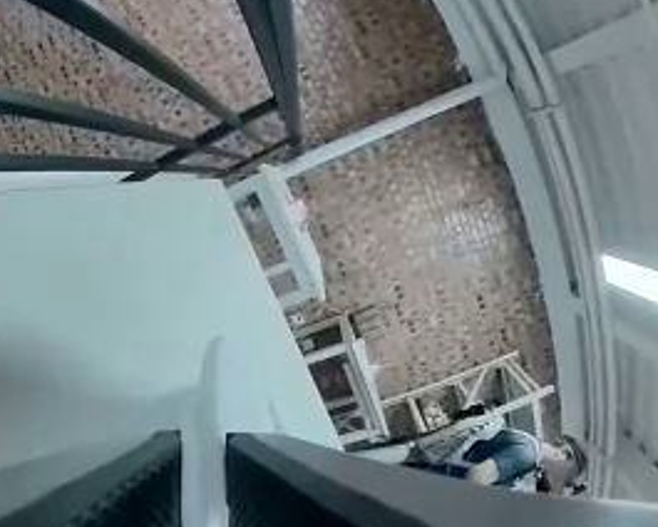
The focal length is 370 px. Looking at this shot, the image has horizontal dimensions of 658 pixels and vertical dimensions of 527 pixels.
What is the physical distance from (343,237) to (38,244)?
111.59 inches

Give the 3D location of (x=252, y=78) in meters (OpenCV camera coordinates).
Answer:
(-0.520, -1.402, 2.622)

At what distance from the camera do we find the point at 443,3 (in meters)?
2.575

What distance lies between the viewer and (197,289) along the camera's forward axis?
1.005ft

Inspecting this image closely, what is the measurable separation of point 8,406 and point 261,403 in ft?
0.931

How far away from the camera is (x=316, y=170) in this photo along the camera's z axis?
282.7 cm

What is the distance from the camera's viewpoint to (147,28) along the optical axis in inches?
94.83

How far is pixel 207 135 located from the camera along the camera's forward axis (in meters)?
1.230

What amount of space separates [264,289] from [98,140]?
286.9 cm

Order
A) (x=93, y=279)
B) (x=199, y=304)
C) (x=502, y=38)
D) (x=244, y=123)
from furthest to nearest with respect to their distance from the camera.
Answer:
1. (x=502, y=38)
2. (x=244, y=123)
3. (x=199, y=304)
4. (x=93, y=279)

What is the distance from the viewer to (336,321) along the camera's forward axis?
3.010 metres

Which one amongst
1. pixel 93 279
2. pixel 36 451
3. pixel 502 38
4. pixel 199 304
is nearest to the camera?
pixel 36 451

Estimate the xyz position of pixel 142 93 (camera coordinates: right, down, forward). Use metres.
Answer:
(-1.370, -1.343, 2.482)

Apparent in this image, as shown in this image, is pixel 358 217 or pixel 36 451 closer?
pixel 36 451

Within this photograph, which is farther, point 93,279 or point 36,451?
point 93,279

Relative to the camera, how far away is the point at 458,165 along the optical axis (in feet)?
9.534

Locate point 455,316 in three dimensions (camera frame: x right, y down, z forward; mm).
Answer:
(1038, 429, 3163)

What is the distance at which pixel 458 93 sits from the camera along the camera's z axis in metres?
2.656

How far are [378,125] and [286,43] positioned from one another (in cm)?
214.4

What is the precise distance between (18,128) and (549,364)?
5.147 meters

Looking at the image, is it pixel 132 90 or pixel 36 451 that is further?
pixel 132 90

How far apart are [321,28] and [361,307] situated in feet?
7.081

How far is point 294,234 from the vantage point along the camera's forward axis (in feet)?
4.831
